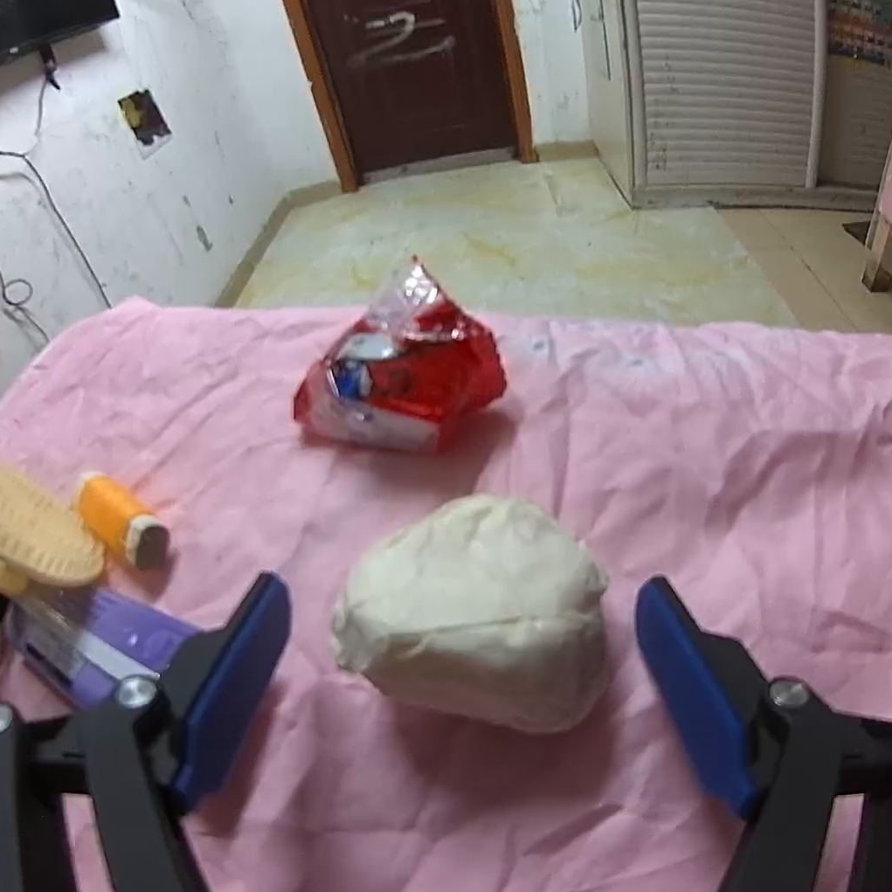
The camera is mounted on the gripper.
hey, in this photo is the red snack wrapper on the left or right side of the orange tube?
right
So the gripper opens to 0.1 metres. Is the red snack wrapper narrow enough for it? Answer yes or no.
yes
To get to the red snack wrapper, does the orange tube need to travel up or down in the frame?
up
